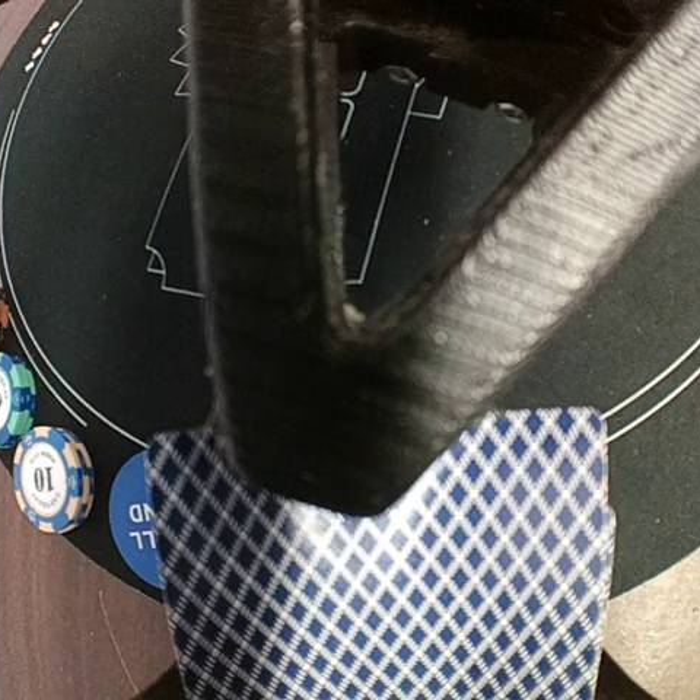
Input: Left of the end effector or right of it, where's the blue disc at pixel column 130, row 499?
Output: left
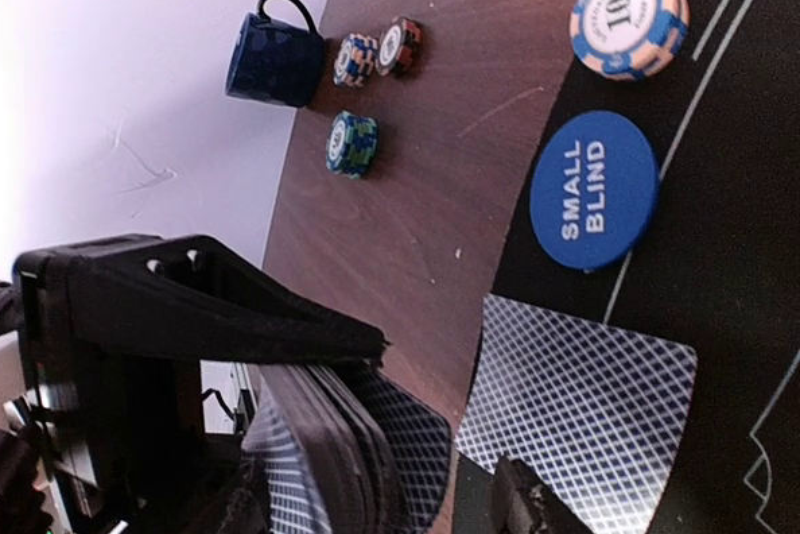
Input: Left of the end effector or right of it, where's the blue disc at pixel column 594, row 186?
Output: right
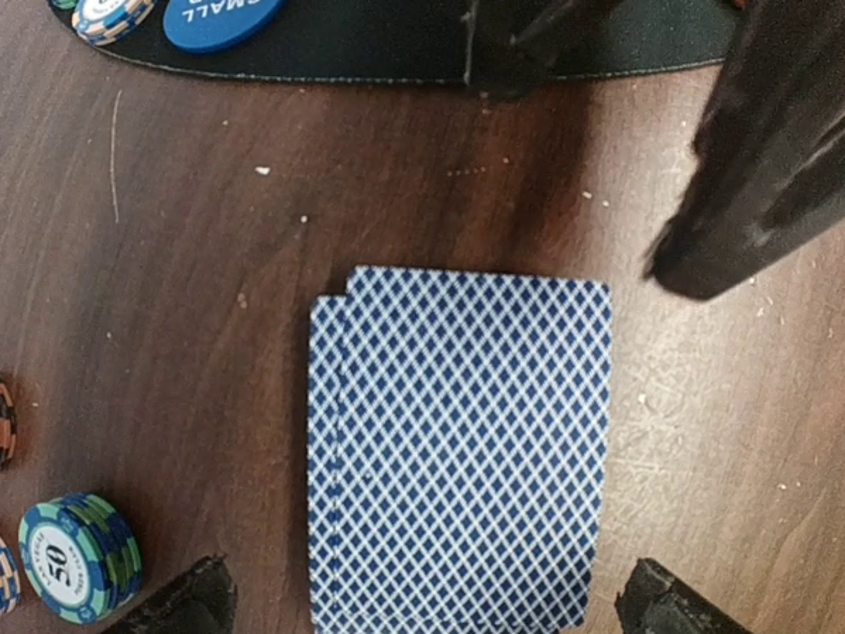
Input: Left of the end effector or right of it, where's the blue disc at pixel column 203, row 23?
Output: left
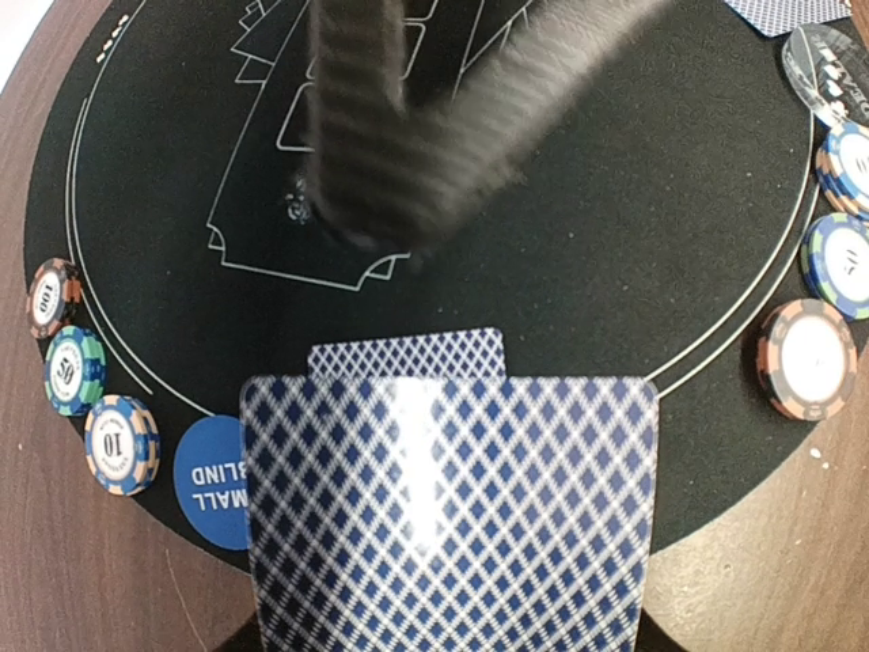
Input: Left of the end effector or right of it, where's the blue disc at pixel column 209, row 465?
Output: left
